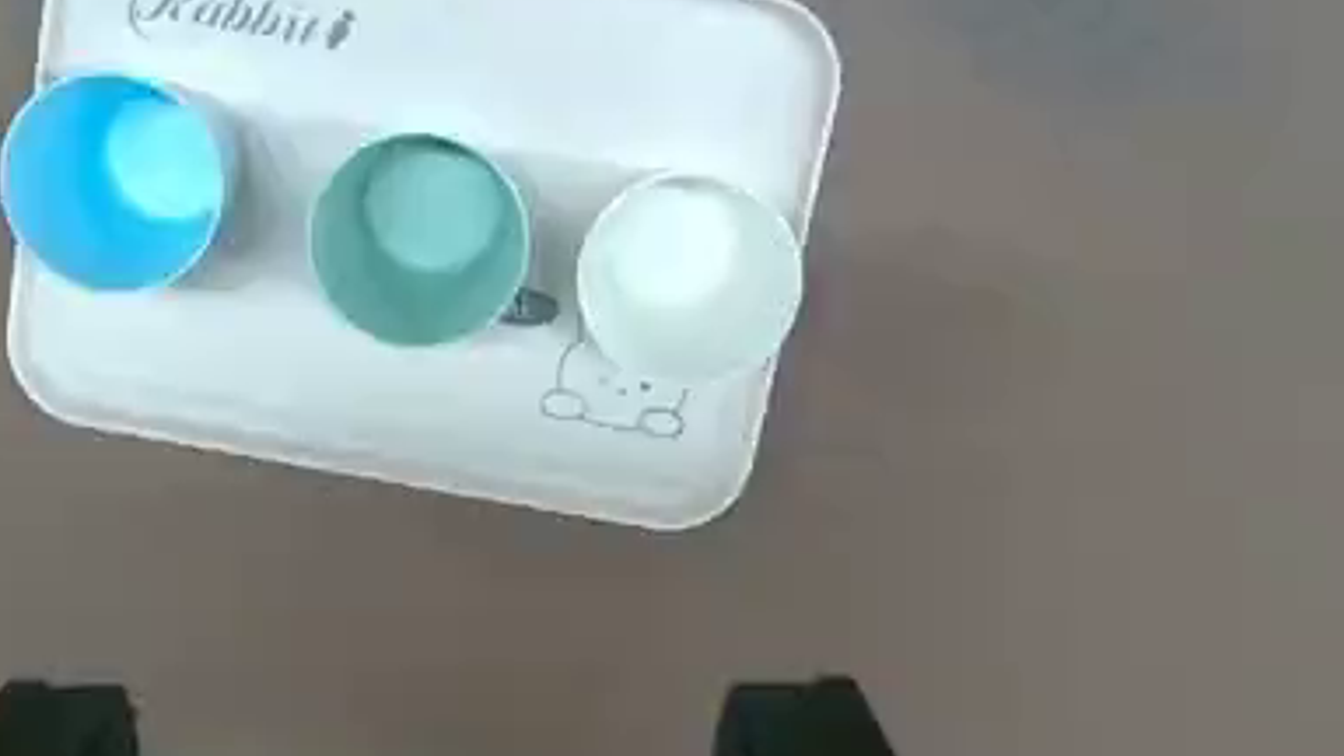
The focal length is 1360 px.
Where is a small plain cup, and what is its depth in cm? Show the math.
Position in the image: (113, 166)
Edge pixels: (1, 182), (232, 182)
Apparent size = 232 - 1 = 231 px
Real size ≈ 8.5 cm
Distance from the camera = focal length * real size / apparent size = 1360 * 8.5 / 231 = 50.0 cm
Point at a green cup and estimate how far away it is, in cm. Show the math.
Position in the image: (418, 222)
Edge pixels: (313, 239), (530, 239)
Apparent size = 530 - 313 = 217 px
Real size ≈ 8.1 cm
Distance from the camera = focal length * real size / apparent size = 1360 * 8.1 / 217 = 50.8 cm
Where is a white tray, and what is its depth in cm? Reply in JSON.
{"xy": [596, 78], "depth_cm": 53.1}
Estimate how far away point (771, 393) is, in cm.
56.0
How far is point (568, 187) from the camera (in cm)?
54.1
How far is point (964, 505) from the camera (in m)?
0.570
